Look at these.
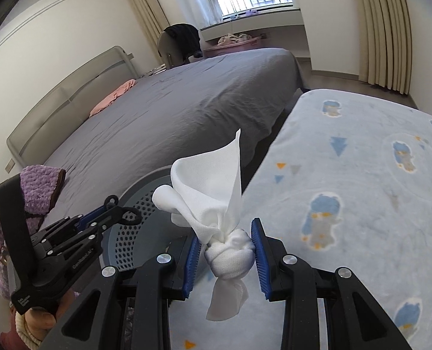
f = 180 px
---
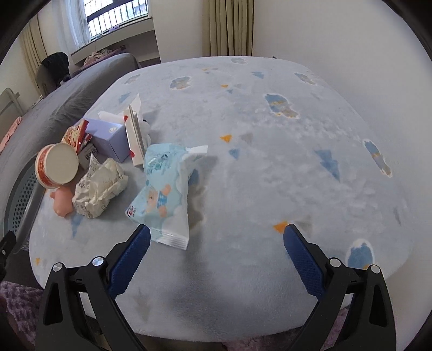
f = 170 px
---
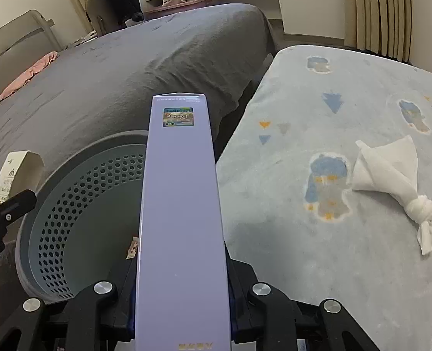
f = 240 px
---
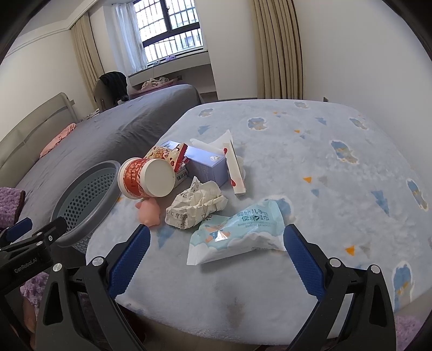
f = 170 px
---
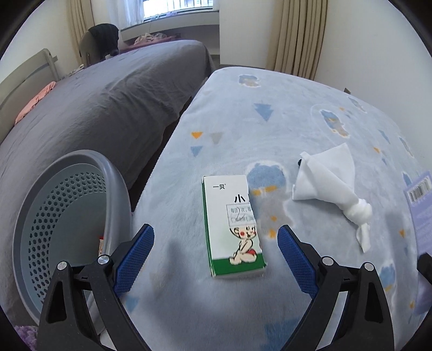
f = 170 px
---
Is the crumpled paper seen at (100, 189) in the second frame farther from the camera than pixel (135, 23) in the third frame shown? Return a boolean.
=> False
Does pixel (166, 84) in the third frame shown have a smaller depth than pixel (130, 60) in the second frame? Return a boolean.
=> True
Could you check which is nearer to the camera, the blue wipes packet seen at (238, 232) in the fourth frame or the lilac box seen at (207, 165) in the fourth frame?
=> The blue wipes packet
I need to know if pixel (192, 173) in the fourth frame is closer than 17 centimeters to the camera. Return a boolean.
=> False
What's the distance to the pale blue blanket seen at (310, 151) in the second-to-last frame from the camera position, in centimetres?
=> Roughly 29.2 centimeters
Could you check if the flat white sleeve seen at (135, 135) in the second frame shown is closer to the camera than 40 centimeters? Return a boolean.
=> True
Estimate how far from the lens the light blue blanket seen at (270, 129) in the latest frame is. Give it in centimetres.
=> Roughly 21.9 centimeters
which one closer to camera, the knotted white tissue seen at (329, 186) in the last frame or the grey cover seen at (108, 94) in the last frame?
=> The knotted white tissue
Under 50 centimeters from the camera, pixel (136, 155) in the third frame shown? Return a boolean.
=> True
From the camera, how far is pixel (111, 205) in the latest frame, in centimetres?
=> Roughly 12.8 centimeters
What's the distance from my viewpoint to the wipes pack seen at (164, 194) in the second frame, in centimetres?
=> Roughly 14.1 centimeters
